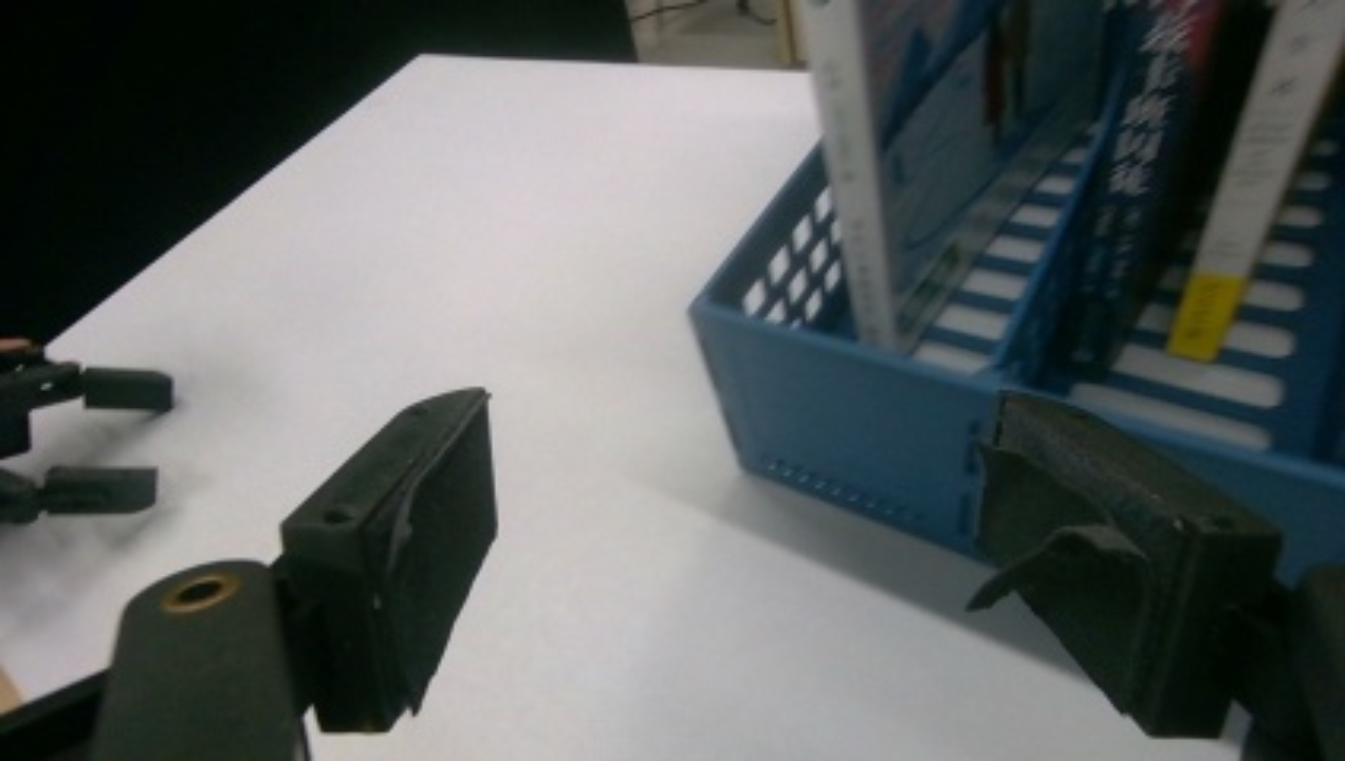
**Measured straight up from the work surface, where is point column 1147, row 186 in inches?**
3.5 inches

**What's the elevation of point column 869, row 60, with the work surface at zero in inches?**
5.0 inches

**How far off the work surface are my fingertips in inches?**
5.5 inches

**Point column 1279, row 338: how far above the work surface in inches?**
0.0 inches

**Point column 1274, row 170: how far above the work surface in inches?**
3.2 inches

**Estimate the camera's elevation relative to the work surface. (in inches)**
9.0 inches

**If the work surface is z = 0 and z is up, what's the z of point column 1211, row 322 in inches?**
0.9 inches

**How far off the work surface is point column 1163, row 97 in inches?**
4.5 inches

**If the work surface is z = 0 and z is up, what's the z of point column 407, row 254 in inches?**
0.0 inches

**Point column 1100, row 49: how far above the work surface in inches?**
1.2 inches

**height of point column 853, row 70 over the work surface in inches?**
5.0 inches

